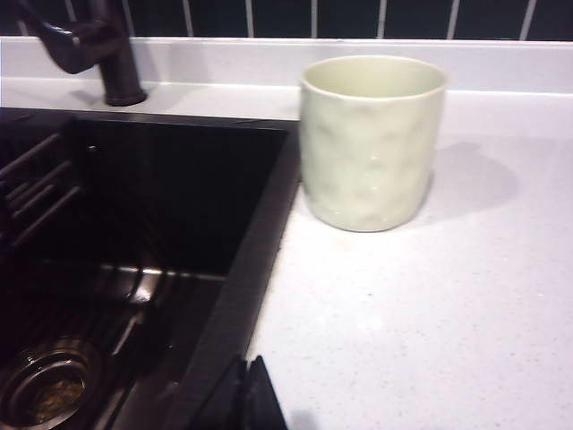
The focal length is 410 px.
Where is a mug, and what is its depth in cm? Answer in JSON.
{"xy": [373, 142], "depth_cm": 23.1}
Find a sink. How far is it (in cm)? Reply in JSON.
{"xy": [180, 198], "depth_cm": 45.4}
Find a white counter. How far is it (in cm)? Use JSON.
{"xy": [430, 305], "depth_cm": 21.8}
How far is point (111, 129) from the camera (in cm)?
42.2
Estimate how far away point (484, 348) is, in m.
0.197
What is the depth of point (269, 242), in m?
0.266
